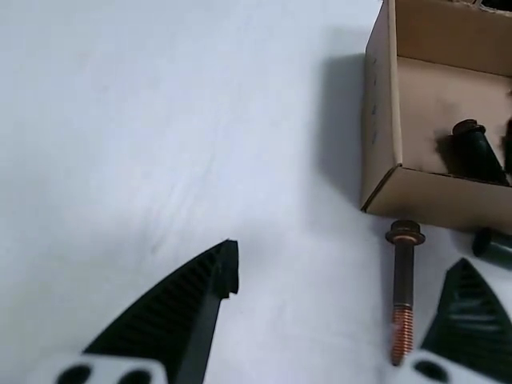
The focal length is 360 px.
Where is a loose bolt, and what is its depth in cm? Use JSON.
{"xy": [402, 289], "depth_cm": 18.5}
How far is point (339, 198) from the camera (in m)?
0.222
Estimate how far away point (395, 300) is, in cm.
18.4
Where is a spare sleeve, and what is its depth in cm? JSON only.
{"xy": [495, 246], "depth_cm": 19.6}
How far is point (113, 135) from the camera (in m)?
0.232
